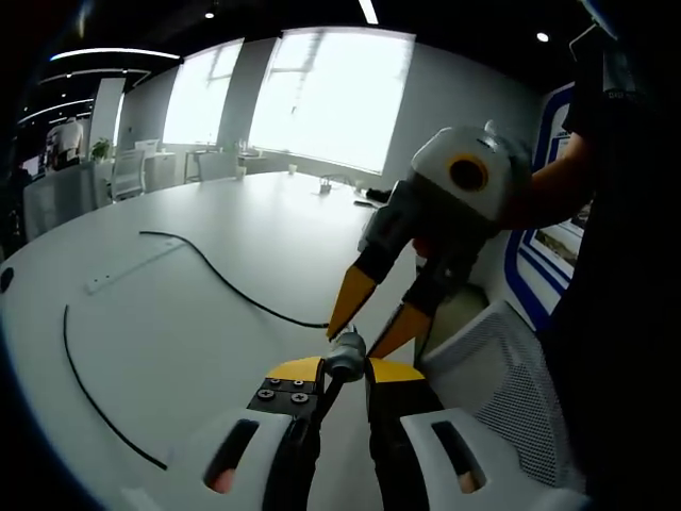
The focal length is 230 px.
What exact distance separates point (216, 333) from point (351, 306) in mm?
256

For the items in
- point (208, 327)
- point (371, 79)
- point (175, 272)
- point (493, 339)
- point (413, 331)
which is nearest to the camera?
point (413, 331)

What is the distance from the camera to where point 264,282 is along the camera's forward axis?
0.433m

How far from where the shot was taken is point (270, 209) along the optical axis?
0.855 m

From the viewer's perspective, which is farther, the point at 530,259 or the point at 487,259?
the point at 487,259

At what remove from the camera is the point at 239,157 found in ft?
7.748

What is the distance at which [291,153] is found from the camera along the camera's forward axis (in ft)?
8.108

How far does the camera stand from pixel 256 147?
8.649 feet

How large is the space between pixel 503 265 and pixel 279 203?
209.7 cm

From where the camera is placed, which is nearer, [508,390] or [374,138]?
[508,390]

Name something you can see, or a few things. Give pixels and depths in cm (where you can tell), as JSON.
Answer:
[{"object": "gland", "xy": [343, 349], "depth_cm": 11.4}, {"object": "thin black cable", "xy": [320, 407]}]

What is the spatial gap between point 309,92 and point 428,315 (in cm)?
294.5

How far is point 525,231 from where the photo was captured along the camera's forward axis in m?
1.519

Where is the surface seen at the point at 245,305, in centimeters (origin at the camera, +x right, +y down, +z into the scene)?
(-17.2, 8.0, 36.0)

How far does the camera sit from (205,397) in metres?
0.193

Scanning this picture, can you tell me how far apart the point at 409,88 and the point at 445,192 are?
247.0cm

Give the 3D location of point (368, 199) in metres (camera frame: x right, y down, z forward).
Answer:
(0.171, -0.418, 1.544)

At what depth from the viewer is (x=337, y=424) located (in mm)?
216
